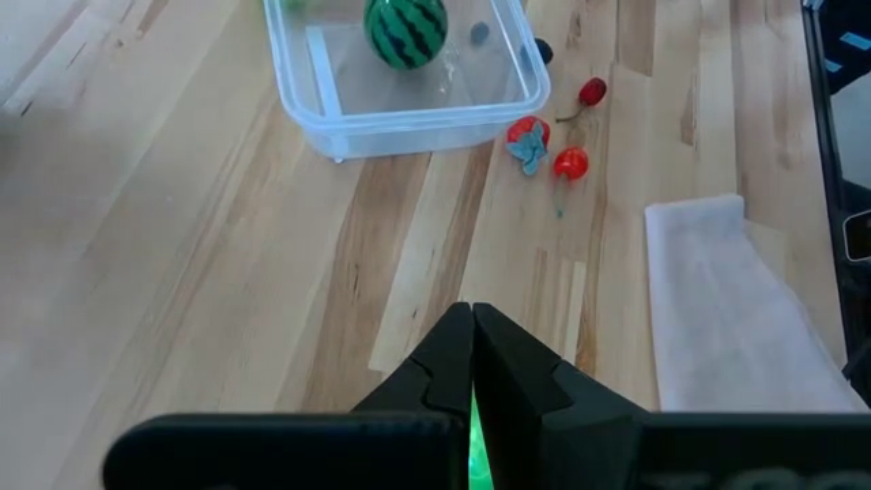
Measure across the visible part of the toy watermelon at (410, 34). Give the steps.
Physical size ~ 5.7 cm
Opposite edges: (366, 34), (445, 34)
Size in the image = 445 - 366 = 79 px
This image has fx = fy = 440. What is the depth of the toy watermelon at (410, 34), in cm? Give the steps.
Depth = focal length * physical size / size in the image = 440 * 5.7 / 79 = 31.7 cm
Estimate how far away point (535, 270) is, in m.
0.31
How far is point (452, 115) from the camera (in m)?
0.27
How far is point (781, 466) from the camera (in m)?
0.04
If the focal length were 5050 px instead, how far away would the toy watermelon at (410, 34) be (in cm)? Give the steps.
Depth = focal length * physical size / size in the image = 5050 * 5.7 / 79 = 364.4 cm
